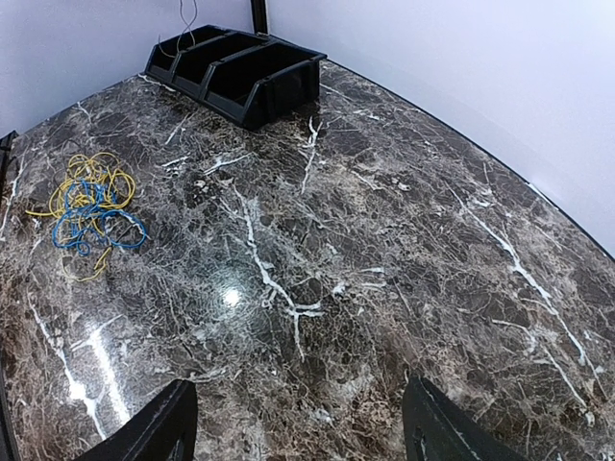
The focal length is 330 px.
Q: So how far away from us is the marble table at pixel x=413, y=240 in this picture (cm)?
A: 34.2 centimetres.
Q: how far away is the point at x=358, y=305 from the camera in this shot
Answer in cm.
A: 29.8 centimetres.
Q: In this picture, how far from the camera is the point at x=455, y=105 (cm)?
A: 47.5 centimetres.
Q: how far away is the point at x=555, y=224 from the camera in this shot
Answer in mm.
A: 347 millimetres.
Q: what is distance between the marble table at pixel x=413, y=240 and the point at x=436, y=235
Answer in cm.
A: 2.9 centimetres.
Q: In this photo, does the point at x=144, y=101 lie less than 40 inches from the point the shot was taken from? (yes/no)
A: Yes.
